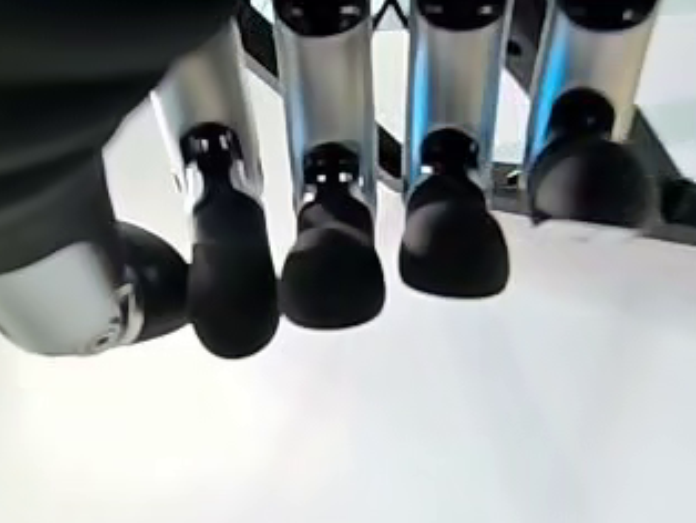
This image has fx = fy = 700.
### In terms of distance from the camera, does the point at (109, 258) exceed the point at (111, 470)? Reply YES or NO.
NO

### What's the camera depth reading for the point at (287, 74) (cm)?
Its depth is about 12.0cm.

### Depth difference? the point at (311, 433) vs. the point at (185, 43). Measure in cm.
Roughly 38.5cm farther from the camera.

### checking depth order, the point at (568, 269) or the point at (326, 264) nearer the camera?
Looks like the point at (326, 264).

